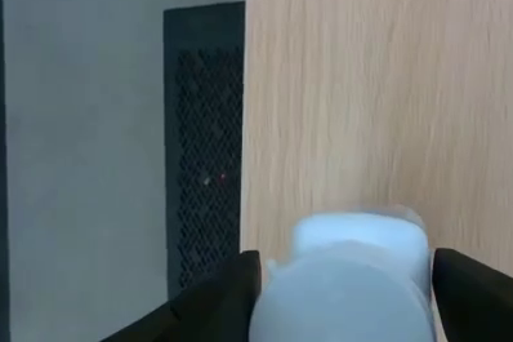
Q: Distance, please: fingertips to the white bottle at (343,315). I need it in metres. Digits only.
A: 0.03
